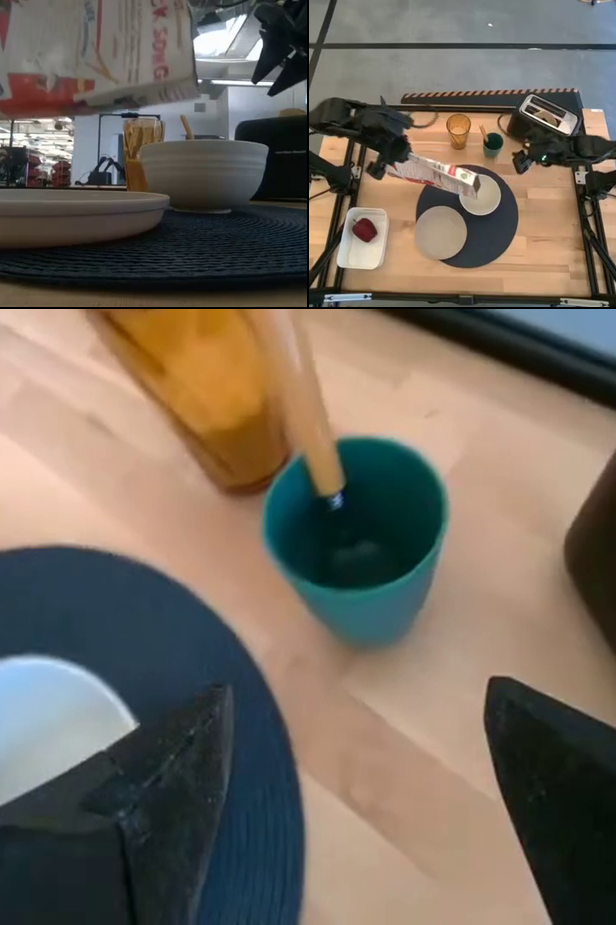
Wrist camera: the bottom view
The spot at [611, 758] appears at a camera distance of 7.1 centimeters.
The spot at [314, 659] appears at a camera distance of 32.1 centimeters.
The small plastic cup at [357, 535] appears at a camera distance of 29.2 centimeters.
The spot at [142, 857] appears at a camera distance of 6.1 centimeters.
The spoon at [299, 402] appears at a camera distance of 22.7 centimeters.
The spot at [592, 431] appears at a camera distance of 34.2 centimeters.
